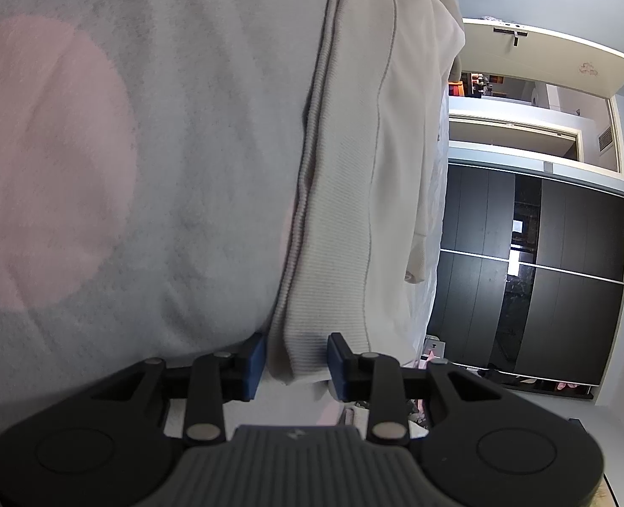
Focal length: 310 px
Is distance camera to pixel (166, 232) smaller than 0.039 m? (yes/no)

No.

How far from the camera would you say the glossy black sliding wardrobe doors at (556, 276) is in m? Tell me briefly.

Close to 1.99 m.

Estimate how far from the lens pixel (318, 21) is. Answer in m. Tell me briefly.

It's 0.14 m away.

farther from camera: pixel (88, 176) or pixel (497, 292)? Tell me briefly.

Pixel (497, 292).

